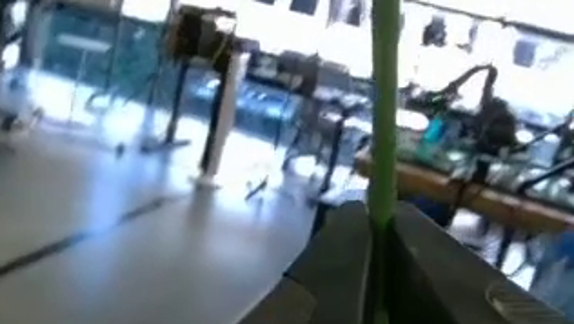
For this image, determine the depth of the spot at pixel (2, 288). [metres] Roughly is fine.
About 2.27m
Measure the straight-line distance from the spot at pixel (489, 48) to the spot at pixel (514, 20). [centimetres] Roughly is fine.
About 26cm
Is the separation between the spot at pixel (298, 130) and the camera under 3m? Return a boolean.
False
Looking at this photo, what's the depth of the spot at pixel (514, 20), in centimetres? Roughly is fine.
About 410cm
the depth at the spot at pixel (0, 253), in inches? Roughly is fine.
About 99in
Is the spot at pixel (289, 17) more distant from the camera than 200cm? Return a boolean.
True
